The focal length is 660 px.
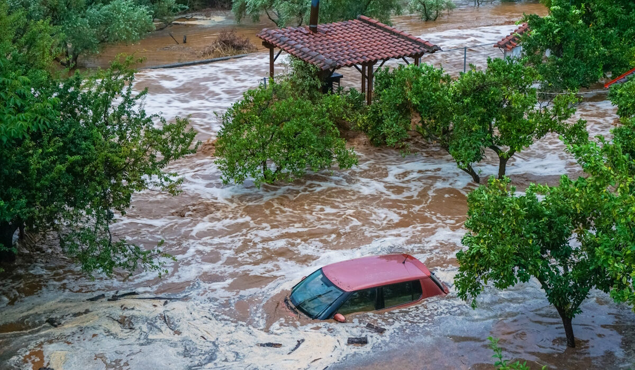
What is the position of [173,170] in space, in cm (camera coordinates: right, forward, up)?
(-431, 1991, 44)

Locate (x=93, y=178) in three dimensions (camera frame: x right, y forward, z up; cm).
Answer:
(-389, 1153, 11)

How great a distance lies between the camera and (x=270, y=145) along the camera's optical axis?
17.4 metres

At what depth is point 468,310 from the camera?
1084 centimetres

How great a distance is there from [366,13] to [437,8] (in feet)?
39.6

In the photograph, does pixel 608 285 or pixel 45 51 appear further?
pixel 45 51

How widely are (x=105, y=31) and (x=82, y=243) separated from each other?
1037 inches

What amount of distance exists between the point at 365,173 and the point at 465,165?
132 inches

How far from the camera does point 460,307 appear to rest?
428 inches

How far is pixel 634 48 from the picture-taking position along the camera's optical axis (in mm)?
21750

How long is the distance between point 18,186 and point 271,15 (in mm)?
40501

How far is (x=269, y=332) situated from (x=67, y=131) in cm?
499

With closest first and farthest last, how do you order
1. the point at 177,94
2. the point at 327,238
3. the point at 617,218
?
1. the point at 617,218
2. the point at 327,238
3. the point at 177,94

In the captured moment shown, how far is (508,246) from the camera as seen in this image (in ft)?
28.7

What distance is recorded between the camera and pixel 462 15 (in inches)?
1900

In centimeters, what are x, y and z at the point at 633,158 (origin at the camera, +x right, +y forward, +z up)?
(528, 1109, 45)

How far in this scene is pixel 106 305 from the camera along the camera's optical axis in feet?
36.6

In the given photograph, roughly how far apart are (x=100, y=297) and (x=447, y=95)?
32.7 ft

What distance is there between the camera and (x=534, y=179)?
18.5 meters

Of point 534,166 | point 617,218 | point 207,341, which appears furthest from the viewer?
point 534,166

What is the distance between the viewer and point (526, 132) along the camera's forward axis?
16.3 meters

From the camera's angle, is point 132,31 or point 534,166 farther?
point 132,31

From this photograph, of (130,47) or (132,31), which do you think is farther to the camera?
(130,47)
